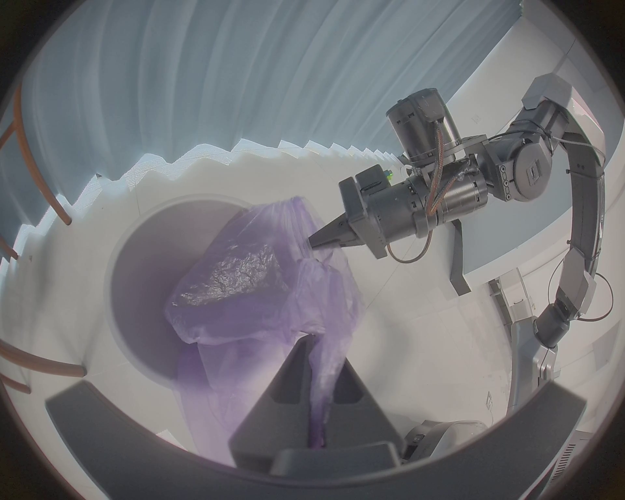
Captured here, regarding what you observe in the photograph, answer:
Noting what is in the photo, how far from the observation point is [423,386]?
1.470 feet

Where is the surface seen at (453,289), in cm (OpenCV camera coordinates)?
(89.7, 24.8, 85.4)

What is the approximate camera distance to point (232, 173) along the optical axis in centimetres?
55.5

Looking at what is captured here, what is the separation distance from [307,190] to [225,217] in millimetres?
507

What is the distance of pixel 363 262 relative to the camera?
616 millimetres

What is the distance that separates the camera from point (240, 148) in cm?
63.9

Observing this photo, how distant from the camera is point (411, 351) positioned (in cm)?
50.7

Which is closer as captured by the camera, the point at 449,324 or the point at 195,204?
the point at 195,204

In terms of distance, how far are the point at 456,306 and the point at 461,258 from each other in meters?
0.40

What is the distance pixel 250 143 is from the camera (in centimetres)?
67.7

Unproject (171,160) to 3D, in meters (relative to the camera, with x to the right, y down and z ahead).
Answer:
(-0.465, -0.296, 0.415)

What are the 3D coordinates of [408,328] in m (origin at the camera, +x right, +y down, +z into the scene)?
(0.366, 0.297, 0.553)

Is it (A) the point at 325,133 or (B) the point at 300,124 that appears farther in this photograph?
(A) the point at 325,133

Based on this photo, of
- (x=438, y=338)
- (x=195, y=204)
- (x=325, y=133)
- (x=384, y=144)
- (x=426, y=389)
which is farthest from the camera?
(x=384, y=144)

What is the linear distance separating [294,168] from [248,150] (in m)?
0.22

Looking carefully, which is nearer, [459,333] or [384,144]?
[459,333]

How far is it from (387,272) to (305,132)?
0.76 meters

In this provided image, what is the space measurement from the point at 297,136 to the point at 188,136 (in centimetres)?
50.0

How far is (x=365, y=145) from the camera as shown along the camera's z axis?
43.92 inches

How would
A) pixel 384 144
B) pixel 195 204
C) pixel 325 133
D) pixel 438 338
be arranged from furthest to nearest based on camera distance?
pixel 384 144 > pixel 325 133 > pixel 438 338 > pixel 195 204

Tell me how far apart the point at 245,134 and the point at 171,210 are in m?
0.62

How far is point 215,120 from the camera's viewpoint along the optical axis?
45.0 cm

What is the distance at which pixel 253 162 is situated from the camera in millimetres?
628
